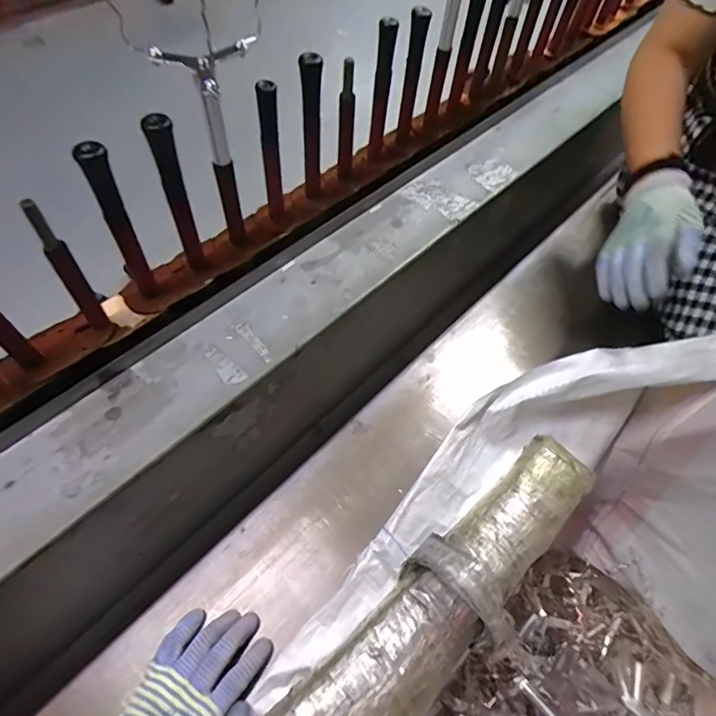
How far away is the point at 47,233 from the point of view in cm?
32.5

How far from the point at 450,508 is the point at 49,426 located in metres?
0.398

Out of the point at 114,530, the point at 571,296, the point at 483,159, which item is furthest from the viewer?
the point at 571,296

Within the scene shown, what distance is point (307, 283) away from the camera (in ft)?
1.585

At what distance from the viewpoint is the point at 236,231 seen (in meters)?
0.460

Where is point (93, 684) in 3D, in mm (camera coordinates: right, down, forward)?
(-248, 306, 440)

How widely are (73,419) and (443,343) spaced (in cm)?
45.2

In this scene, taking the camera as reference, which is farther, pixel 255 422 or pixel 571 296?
pixel 571 296

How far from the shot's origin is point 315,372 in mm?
495

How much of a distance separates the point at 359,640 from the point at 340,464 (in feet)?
0.619

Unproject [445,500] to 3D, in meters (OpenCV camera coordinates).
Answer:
(0.097, 0.158, 0.522)

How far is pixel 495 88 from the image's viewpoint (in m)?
0.658

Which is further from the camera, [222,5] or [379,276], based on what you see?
[222,5]

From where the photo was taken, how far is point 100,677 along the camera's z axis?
17.47 inches

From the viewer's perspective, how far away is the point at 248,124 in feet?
1.334

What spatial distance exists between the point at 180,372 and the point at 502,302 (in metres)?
0.485

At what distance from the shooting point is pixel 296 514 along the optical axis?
1.719 ft

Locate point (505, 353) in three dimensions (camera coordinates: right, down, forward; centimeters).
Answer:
(20.6, -0.7, 66.0)

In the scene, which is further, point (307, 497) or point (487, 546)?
point (307, 497)

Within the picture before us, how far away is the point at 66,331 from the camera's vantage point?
40.7 cm

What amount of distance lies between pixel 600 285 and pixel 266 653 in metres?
0.549

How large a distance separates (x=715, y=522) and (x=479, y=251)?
0.503 metres

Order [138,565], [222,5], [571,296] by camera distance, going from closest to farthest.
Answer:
[138,565]
[571,296]
[222,5]
